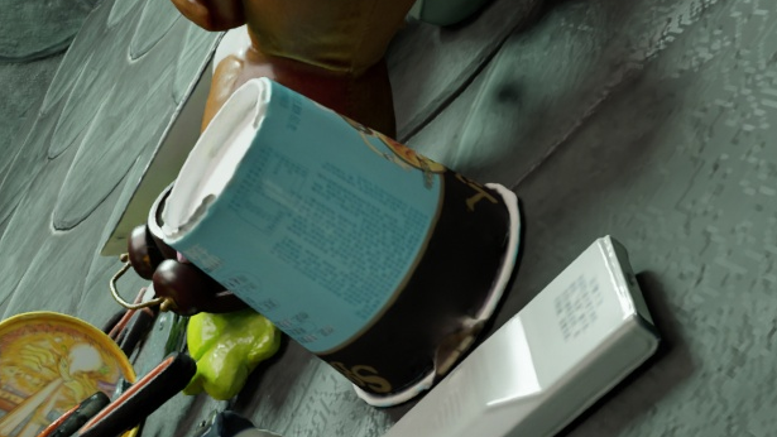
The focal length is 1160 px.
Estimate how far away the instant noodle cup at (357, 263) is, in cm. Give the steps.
Endpoints: (199, 137), (486, 329)
Real size ≈ 14.5 cm
Apparent size = √((486 − 199)² + (329 − 137)²) = 345 px
Depth = focal length × real size ÷ apparent size = 1160 × 14.5 ÷ 345 = 48.8 cm
